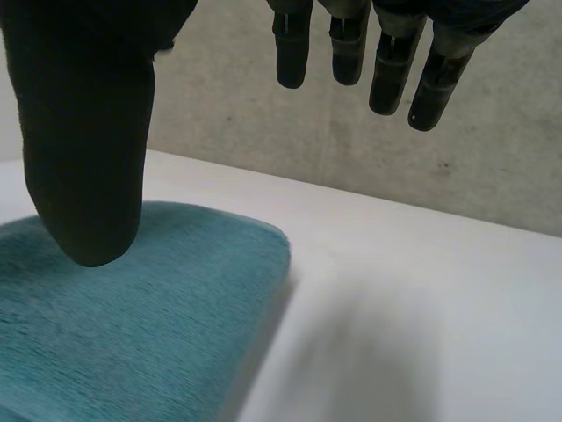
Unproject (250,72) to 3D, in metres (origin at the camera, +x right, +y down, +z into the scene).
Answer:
(-0.052, -0.259, 0.661)

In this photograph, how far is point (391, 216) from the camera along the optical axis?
0.55 m

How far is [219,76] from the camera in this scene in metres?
0.69

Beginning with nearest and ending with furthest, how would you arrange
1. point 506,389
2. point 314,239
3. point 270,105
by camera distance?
point 506,389 < point 314,239 < point 270,105

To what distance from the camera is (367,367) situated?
0.904 ft

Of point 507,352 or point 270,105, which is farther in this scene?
point 270,105

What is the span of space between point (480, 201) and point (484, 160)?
0.07 meters

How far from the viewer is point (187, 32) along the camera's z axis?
2.279 ft

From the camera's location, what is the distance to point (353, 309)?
0.34 metres

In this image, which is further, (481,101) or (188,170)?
(188,170)

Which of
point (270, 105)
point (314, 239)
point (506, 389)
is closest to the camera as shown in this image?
point (506, 389)

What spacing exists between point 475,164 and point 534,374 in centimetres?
34.7

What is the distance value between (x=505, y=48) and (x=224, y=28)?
0.47 m

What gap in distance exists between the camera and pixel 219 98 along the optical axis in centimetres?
71.0

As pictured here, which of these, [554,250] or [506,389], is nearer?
[506,389]

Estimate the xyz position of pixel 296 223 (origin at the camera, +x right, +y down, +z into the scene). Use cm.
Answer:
(2.7, 2.3, 50.7)

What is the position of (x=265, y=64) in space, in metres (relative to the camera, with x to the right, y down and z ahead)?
(-0.023, -0.267, 0.642)

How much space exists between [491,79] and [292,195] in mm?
346

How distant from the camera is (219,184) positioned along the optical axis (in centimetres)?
65.0

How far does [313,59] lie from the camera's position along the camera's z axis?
23.62 inches

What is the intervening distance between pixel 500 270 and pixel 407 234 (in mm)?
120

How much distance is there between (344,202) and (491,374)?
0.35 m

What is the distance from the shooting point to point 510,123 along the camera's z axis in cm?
49.9
